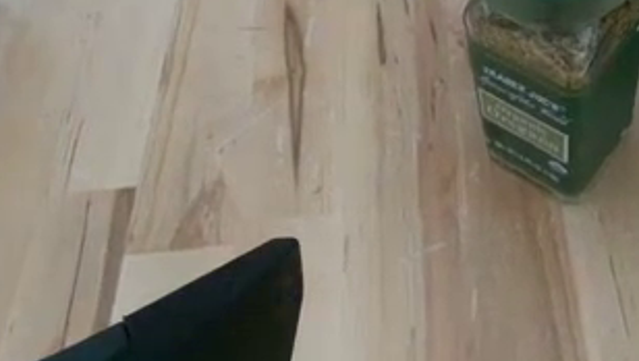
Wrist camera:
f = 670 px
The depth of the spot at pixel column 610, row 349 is 8.2 inches.
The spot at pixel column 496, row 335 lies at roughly 8.7 inches from the camera.
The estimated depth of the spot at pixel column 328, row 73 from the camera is 11.7 inches.
